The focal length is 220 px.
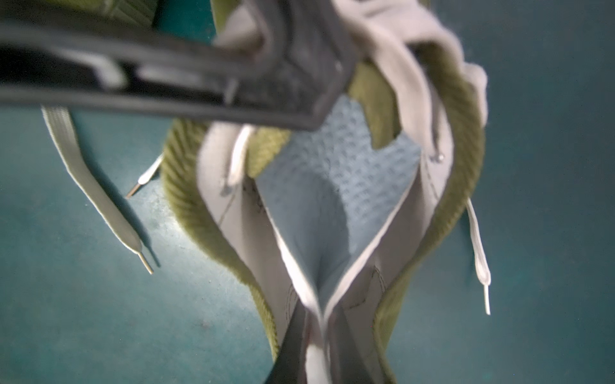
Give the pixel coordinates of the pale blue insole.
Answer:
(332, 186)

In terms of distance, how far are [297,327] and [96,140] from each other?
18.9 centimetres

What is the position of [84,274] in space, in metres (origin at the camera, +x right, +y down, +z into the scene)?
(-0.183, 0.064, 0.175)

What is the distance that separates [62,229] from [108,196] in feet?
0.157

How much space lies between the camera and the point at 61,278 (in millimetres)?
176

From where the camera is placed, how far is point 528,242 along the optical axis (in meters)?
0.168

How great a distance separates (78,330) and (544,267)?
38.8 cm

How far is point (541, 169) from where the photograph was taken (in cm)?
15.9

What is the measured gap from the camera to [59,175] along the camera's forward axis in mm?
161

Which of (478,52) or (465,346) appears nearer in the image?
(478,52)

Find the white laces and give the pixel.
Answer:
[99, 199]

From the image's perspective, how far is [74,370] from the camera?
0.191 metres

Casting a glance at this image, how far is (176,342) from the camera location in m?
0.184

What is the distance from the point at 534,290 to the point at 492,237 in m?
0.059

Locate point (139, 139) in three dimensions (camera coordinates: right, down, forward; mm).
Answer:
(-123, -34, 156)

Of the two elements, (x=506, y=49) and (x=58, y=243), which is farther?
(x=58, y=243)

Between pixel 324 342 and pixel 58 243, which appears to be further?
pixel 58 243

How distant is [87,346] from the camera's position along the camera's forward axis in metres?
0.186

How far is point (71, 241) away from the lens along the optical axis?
170mm
